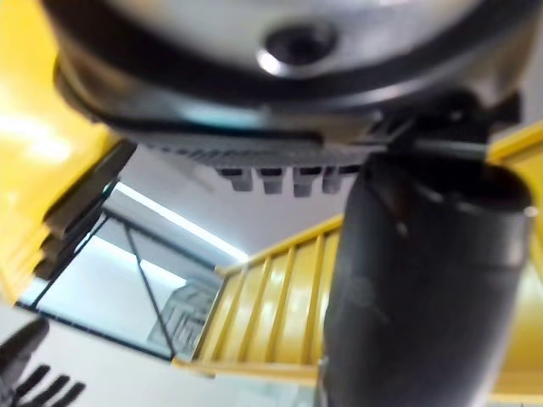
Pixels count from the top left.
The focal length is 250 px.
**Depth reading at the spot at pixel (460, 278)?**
~45 mm.

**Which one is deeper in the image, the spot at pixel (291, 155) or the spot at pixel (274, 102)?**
The spot at pixel (291, 155).

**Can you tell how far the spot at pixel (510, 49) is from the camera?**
~40 mm.

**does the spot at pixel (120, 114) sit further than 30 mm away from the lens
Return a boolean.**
True

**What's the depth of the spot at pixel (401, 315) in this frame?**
~52 mm.

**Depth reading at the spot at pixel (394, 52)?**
~42 mm.

